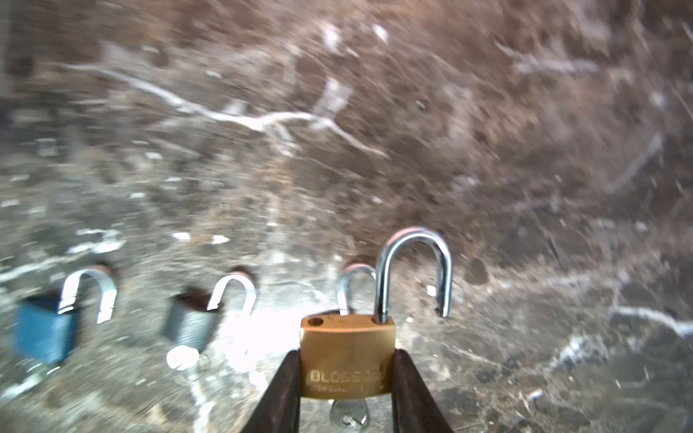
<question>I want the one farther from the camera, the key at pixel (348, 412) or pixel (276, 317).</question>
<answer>That's pixel (276, 317).</answer>
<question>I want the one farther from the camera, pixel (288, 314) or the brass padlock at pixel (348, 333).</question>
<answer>That's pixel (288, 314).</answer>
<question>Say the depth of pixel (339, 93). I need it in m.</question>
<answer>0.155 m from the camera.</answer>
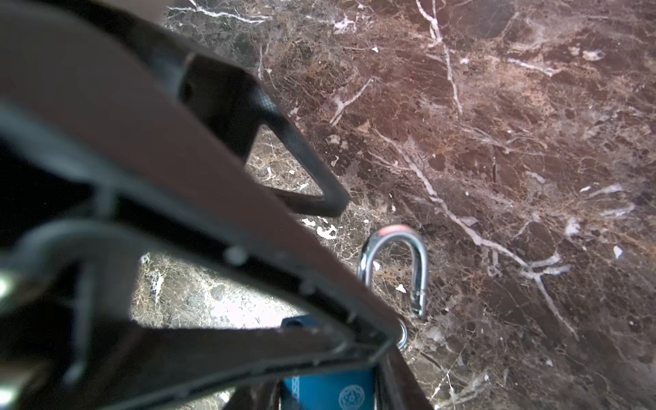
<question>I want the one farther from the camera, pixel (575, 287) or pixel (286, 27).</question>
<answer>That's pixel (286, 27).</answer>
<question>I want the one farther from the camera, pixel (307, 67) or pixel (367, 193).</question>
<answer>That's pixel (307, 67).</answer>
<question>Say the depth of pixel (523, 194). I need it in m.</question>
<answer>0.202 m from the camera.</answer>
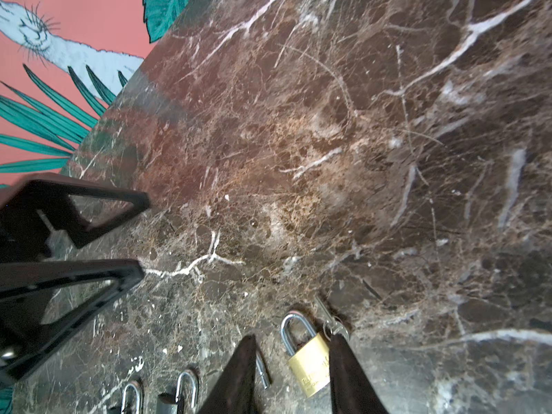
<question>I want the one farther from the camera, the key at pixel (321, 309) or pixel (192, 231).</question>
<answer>That's pixel (192, 231).</answer>
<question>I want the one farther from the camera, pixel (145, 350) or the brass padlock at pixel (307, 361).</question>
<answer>That's pixel (145, 350).</answer>
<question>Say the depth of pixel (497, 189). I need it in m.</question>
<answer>0.125 m from the camera.</answer>
